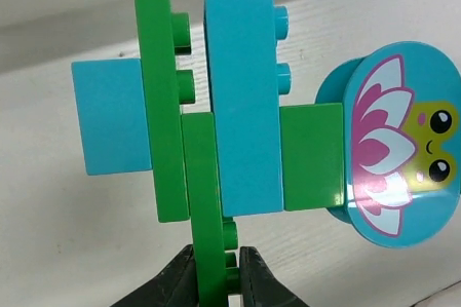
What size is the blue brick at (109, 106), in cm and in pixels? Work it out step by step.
Real size ~ 3.0 cm
Opposite edges: (105, 61), (117, 172)
Size in the image = sqrt((117 - 105)**2 + (172 - 61)**2) = 112 px
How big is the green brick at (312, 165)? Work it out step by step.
Real size ~ 3.0 cm
Opposite edges: (311, 105), (314, 208)
Size in the image = sqrt((314 - 311)**2 + (208 - 105)**2) = 103 px
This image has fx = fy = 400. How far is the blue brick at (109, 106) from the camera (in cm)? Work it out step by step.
Distance = focal length * real size / size in the image = 400 * 3.0 / 112 = 10.7 cm
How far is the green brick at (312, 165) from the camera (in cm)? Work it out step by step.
Distance = focal length * real size / size in the image = 400 * 3.0 / 103 = 11.7 cm
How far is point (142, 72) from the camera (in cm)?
10.9
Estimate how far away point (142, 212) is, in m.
0.232
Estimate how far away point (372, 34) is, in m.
0.273
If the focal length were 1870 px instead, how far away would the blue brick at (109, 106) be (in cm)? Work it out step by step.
Distance = focal length * real size / size in the image = 1870 * 3.0 / 112 = 50.1 cm
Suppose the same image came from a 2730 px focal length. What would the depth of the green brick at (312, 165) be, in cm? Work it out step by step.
Distance = focal length * real size / size in the image = 2730 * 3.0 / 103 = 79.5 cm
